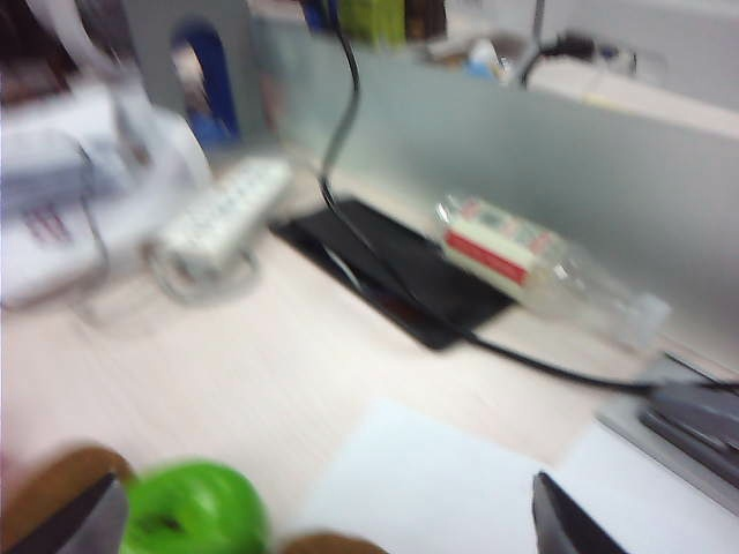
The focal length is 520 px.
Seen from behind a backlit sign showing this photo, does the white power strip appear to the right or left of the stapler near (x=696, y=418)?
right

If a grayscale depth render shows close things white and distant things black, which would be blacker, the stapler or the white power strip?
the white power strip

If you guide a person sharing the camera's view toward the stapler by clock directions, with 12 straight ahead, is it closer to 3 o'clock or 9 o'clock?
3 o'clock

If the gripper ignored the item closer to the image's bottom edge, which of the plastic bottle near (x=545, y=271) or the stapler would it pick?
the plastic bottle

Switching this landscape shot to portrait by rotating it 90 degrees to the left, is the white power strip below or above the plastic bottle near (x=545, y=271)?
below

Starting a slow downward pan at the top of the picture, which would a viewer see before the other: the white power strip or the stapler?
the white power strip

